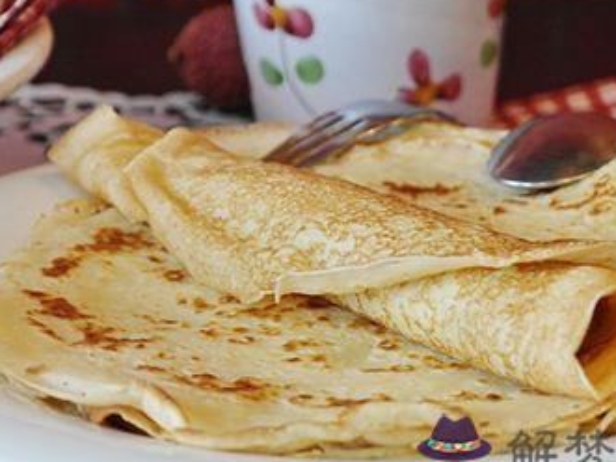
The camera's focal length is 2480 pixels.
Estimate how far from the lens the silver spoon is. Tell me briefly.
From the lens, the silver spoon is about 74.2 cm away.

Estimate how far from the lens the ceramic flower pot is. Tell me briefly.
From the lens, the ceramic flower pot is about 83.0 cm away.

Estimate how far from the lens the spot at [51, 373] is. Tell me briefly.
From the lens, the spot at [51, 373] is about 61.6 cm away.

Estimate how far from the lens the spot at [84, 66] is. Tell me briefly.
From the lens, the spot at [84, 66] is about 99.2 cm away.

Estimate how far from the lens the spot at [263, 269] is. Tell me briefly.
From the lens, the spot at [263, 269] is about 66.2 cm away.

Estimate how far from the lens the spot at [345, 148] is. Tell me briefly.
From the lens, the spot at [345, 148] is about 76.8 cm away.

